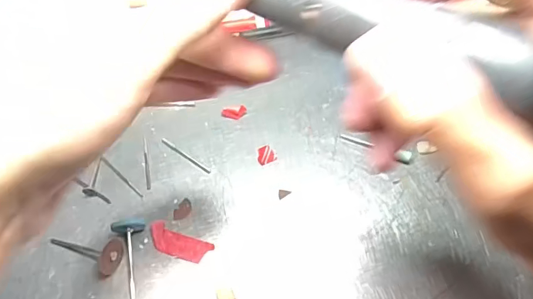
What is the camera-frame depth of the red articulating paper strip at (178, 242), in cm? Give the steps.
Edge pixels: (151, 223), (211, 250)
Physical size across the line of sight ≈ 3.9 cm
Size in pixels = √((211 − 151)² + (250 − 223)²) = 66 px
Focal length ≈ 450 px
Depth = focal length × physical size ÷ size in pixels = 450 × 3.9 ÷ 66 = 26.6 cm
